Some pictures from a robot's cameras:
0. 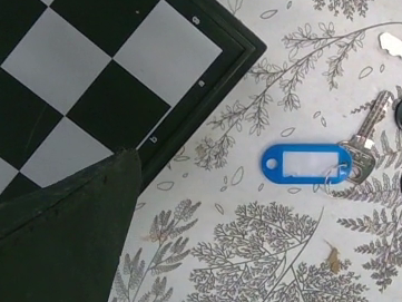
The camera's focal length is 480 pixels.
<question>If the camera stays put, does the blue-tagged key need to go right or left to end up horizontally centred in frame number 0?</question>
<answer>left</answer>
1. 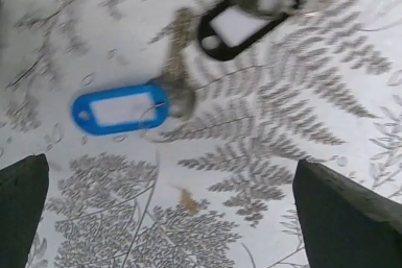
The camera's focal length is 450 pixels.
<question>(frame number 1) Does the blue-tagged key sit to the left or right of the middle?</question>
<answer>left</answer>
